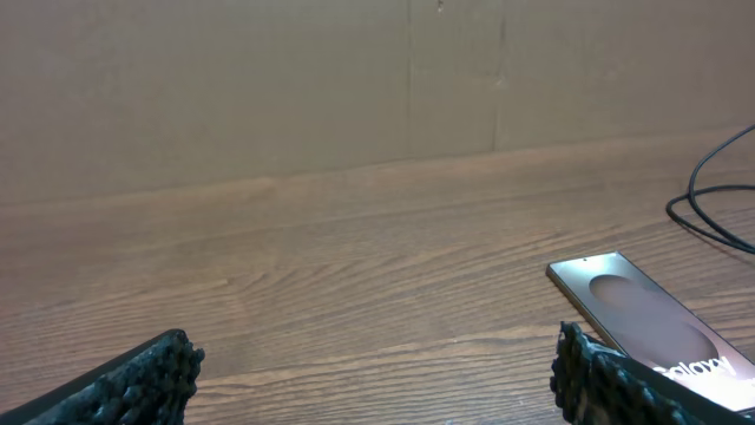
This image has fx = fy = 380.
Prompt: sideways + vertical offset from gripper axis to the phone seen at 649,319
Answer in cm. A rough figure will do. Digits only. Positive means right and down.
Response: [+22, +14]

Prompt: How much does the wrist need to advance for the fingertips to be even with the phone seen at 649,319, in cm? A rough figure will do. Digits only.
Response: 17

